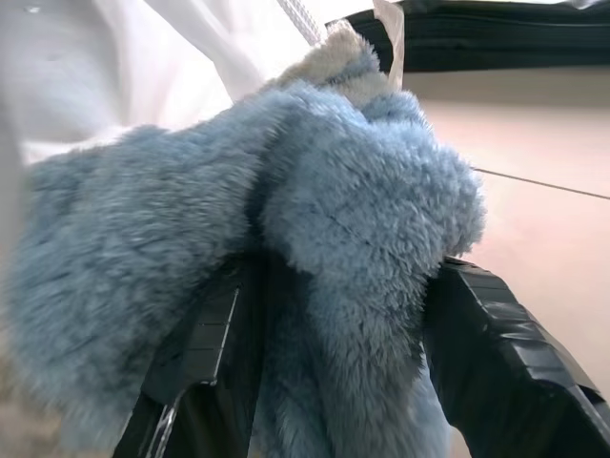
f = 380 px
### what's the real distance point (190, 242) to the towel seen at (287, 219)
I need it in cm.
2.0 cm

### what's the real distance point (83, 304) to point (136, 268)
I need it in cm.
1.2 cm

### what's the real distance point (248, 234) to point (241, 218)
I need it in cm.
0.4 cm

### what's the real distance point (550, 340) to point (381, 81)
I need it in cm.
8.7 cm

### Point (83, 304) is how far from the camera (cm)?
7.0 cm

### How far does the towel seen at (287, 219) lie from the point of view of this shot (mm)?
80 mm

